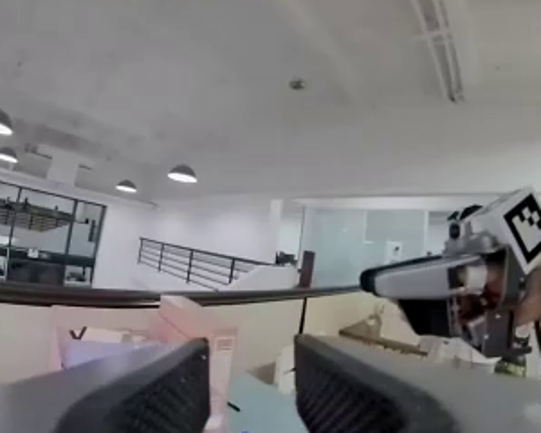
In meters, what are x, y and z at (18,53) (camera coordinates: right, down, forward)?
(-3.602, -2.359, 2.601)

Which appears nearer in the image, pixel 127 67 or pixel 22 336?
pixel 22 336

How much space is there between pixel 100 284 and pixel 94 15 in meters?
5.807

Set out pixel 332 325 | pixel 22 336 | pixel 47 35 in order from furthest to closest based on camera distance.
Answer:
pixel 47 35
pixel 332 325
pixel 22 336

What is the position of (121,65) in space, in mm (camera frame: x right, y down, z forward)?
(-2149, -2205, 3295)

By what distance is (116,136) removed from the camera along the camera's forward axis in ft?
17.155

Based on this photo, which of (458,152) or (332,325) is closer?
(332,325)

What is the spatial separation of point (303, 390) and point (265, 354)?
1240 millimetres

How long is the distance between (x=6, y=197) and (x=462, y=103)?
30.029 feet

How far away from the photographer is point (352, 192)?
4039 millimetres

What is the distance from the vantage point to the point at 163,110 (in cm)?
446.9

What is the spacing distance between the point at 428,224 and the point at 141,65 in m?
5.710

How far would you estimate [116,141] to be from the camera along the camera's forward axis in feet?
17.957

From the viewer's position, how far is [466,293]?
208 millimetres

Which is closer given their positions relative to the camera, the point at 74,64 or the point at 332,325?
the point at 332,325

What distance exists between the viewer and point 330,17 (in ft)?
8.130

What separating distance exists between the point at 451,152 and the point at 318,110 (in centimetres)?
220.8

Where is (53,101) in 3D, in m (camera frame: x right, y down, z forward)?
(-3.984, -2.110, 3.878)

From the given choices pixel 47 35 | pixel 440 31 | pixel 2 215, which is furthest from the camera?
pixel 2 215

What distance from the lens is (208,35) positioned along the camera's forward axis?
2.866 metres

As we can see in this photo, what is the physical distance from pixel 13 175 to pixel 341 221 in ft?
25.186

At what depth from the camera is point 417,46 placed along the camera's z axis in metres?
2.658

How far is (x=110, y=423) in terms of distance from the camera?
0.179ft
